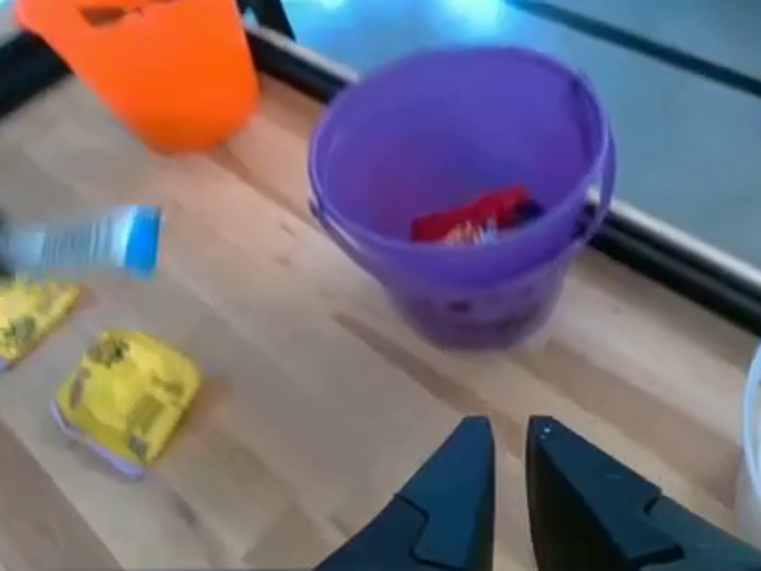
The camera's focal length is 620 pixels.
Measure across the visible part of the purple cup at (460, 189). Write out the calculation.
Actual span ≈ 14.9 cm
Edge pixels: (370, 274), (581, 76)
Apparent span = √((581 - 370)² + (274 - 76)²) = 289 px
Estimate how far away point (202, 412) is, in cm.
37.1
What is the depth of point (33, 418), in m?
0.38
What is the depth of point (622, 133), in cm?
164.8
